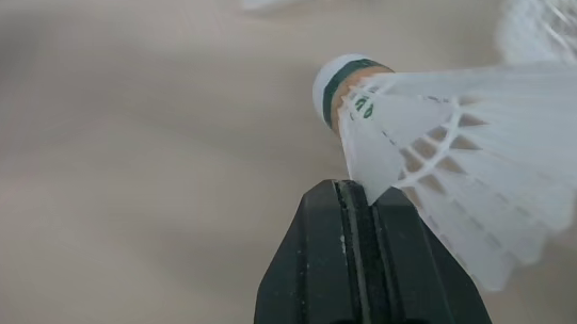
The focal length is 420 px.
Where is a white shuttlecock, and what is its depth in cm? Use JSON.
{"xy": [491, 148], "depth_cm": 11.4}
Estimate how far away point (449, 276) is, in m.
0.06
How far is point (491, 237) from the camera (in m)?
0.10
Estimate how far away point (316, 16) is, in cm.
19.9
